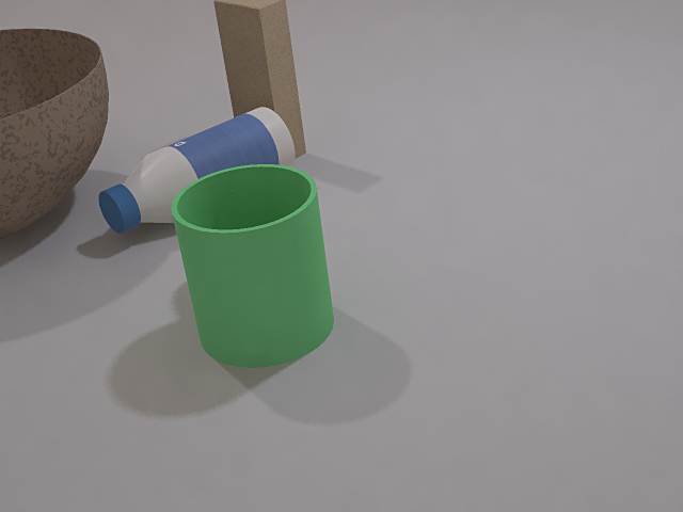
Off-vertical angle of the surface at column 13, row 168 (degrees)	14
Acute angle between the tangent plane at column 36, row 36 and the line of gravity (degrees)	1
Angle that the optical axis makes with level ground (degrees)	30
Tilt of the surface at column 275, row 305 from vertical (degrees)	0
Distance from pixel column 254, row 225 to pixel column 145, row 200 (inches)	4.4
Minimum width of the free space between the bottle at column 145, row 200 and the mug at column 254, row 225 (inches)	2.4
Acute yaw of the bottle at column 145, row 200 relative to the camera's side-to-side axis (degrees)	42
